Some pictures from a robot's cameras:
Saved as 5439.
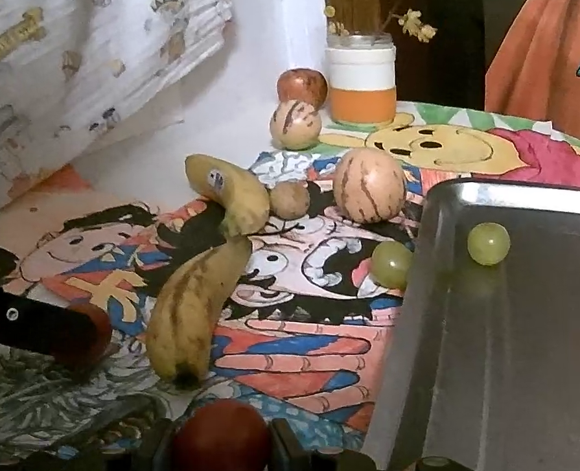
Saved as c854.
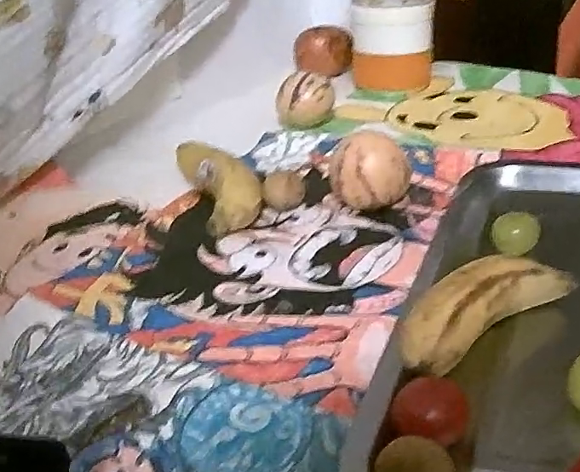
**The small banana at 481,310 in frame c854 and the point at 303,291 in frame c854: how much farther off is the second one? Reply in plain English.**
About 8.5 centimeters.

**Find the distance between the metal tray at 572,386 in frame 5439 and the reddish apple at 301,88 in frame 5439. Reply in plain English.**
About 50.6 centimeters.

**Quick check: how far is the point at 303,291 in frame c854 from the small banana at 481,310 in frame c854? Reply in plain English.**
Straight line: 11.2 centimeters.

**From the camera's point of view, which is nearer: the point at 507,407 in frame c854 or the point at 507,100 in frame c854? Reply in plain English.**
The point at 507,407 in frame c854, it seems.

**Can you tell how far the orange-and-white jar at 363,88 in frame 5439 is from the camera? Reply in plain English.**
53.7 centimeters, roughly.

